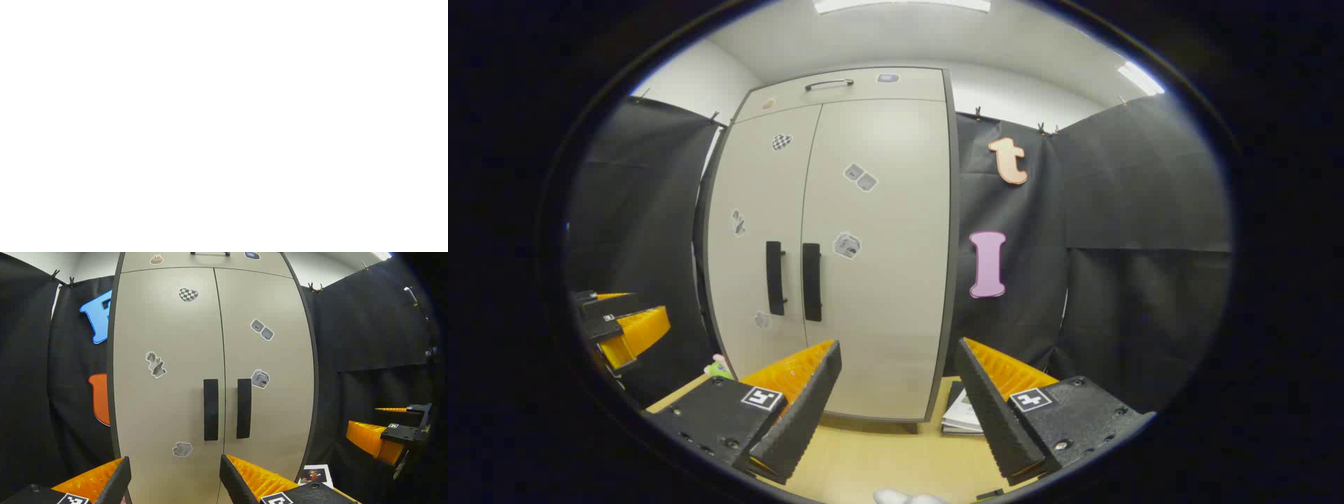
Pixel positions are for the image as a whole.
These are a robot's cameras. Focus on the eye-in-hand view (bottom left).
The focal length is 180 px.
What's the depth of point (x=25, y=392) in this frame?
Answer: Depth: 0.402 m.
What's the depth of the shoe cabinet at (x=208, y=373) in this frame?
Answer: Depth: 0.381 m.
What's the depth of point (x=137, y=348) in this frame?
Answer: Depth: 0.345 m.
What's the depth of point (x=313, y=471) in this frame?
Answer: Depth: 0.638 m.
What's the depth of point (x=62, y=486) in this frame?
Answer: Depth: 0.054 m.
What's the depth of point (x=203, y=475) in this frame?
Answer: Depth: 0.381 m.
